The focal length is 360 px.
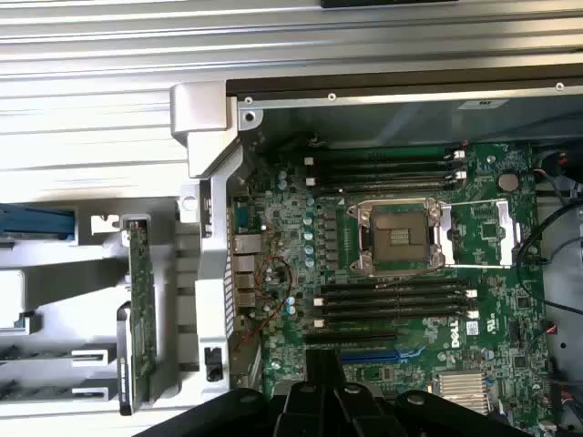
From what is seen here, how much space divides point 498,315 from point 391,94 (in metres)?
0.268

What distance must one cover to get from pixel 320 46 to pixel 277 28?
5.1 cm

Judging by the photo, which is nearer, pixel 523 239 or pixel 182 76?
pixel 523 239

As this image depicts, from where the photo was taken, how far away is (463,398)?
0.347 meters

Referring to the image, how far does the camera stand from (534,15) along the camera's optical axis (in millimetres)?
380

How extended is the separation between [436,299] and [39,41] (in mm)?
509

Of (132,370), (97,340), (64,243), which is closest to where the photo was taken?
(132,370)

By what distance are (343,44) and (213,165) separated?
0.252 m

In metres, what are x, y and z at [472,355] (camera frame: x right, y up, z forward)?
(0.182, -0.133, 0.356)

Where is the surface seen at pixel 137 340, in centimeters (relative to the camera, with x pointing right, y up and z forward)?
(-13.1, -10.0, 30.4)

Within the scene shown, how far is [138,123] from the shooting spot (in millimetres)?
389

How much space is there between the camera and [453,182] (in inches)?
14.06

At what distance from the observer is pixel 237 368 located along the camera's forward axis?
10.17 inches

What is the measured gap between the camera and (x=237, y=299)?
336mm

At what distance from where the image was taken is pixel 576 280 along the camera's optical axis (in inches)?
14.06

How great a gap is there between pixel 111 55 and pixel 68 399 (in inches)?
14.26

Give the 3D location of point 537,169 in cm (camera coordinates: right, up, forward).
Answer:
(25.1, 5.4, 36.1)

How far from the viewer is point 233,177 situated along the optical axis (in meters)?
0.242

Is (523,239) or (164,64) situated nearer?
(523,239)

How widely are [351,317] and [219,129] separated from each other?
0.230m

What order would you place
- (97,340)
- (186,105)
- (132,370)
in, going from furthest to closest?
(97,340) > (132,370) > (186,105)

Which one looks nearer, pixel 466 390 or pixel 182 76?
pixel 466 390

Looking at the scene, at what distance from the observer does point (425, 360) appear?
0.356m
